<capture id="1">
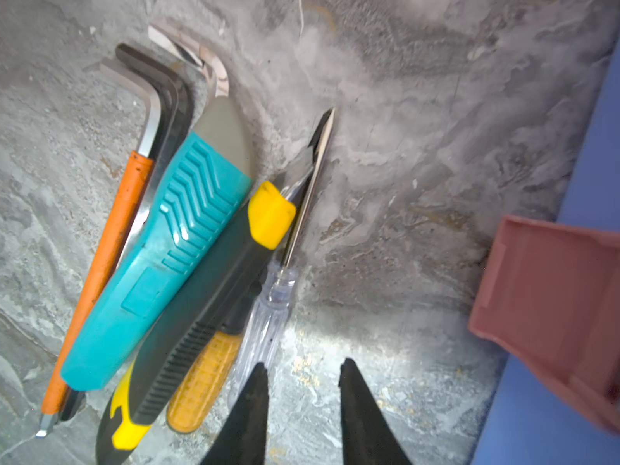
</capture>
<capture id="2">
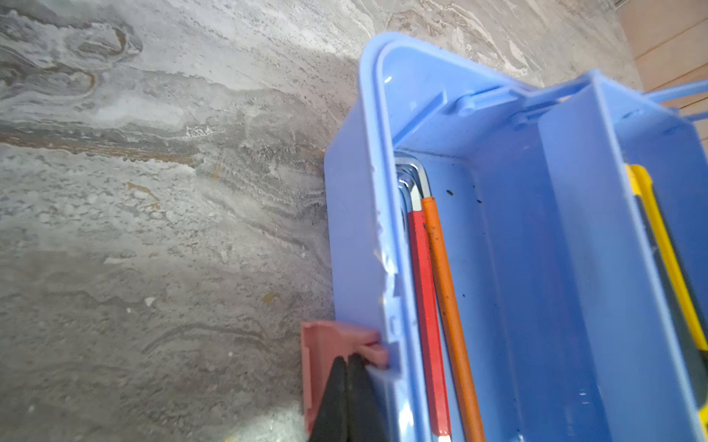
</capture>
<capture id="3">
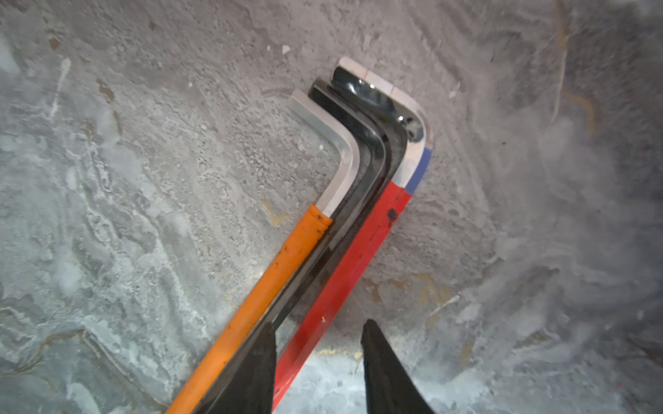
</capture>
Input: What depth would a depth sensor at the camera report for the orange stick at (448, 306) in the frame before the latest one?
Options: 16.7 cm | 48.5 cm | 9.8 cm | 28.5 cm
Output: 16.7 cm
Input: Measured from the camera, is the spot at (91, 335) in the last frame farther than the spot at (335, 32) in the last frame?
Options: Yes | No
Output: Yes
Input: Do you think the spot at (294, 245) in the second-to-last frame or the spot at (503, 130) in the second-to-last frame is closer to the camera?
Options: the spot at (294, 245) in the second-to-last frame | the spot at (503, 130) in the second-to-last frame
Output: the spot at (294, 245) in the second-to-last frame
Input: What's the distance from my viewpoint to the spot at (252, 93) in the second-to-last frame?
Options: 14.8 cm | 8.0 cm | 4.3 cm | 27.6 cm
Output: 14.8 cm
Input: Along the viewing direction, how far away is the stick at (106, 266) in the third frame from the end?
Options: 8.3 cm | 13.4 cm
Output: 13.4 cm
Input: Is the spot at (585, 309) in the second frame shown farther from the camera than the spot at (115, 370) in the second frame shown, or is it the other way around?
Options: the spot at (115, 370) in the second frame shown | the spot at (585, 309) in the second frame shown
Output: the spot at (585, 309) in the second frame shown
